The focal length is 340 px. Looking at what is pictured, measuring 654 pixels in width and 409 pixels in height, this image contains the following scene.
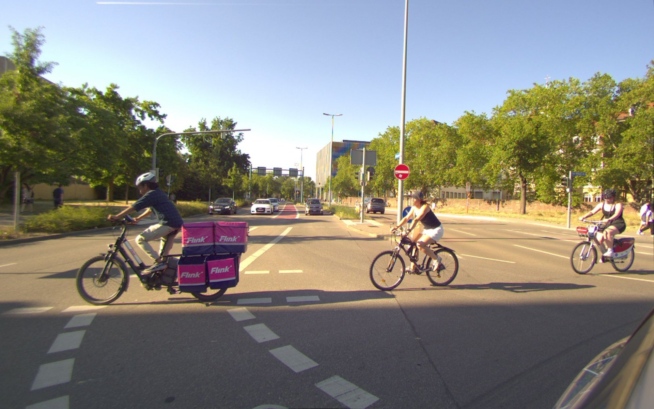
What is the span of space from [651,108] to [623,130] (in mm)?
8014

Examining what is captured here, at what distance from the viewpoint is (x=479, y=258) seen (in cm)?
837

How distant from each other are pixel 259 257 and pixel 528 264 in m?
6.37

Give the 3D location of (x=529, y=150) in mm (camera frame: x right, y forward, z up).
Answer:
(20512, 33528, 4815)

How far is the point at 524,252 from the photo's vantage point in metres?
9.44

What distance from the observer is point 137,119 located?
38.4 meters

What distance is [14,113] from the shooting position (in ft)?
35.7

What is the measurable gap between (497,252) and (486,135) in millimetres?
57749

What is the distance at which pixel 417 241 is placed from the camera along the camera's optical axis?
572 centimetres

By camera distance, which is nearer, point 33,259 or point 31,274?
point 31,274

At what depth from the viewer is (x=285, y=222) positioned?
66.5 feet

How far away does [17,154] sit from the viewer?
1140 centimetres

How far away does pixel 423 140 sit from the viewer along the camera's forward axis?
7046 centimetres

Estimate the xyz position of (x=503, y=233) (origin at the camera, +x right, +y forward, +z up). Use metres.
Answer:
(8.08, 15.12, -1.40)

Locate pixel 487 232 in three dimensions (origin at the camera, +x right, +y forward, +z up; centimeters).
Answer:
(734, 1507, -138)

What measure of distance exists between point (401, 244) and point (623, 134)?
54.2 metres

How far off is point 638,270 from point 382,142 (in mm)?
71081

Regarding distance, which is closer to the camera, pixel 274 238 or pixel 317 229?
pixel 274 238

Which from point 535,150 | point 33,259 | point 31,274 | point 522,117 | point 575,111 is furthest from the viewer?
point 575,111

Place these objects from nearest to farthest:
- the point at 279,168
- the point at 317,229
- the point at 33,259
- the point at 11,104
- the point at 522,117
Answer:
1. the point at 33,259
2. the point at 11,104
3. the point at 317,229
4. the point at 522,117
5. the point at 279,168

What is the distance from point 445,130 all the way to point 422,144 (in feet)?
38.6

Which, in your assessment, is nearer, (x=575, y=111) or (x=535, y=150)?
(x=535, y=150)

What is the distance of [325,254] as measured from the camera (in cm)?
900
